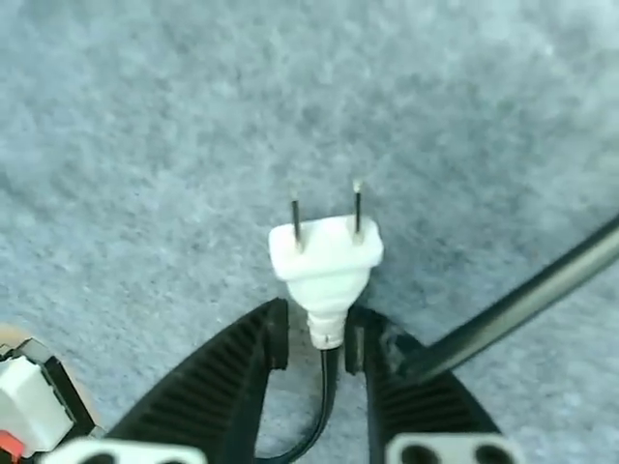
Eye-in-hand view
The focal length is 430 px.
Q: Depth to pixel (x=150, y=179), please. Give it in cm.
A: 13.4
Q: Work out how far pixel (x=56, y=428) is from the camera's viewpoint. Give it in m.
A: 0.229
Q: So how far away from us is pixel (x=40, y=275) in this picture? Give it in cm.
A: 18.4
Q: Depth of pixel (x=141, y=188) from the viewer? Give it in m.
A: 0.138
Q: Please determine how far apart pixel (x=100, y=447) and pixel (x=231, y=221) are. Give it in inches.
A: 2.8
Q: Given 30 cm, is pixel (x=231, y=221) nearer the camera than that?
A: Yes
